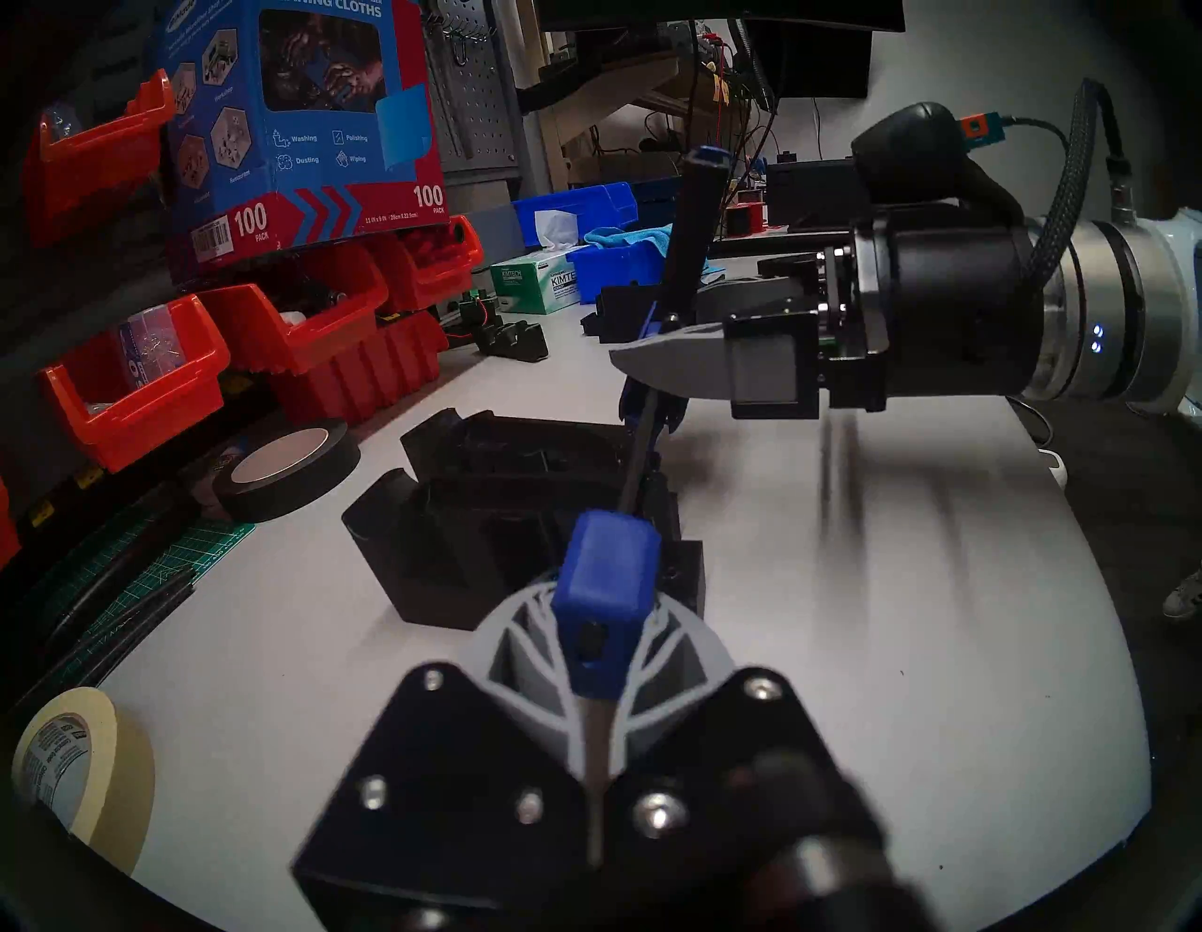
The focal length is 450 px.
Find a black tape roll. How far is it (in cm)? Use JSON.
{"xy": [289, 470], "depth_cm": 29.5}
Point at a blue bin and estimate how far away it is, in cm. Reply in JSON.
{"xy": [636, 263], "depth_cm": 60.4}
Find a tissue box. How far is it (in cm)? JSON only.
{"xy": [536, 283], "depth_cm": 63.8}
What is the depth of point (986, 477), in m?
0.21
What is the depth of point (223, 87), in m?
0.21
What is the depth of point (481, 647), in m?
0.09
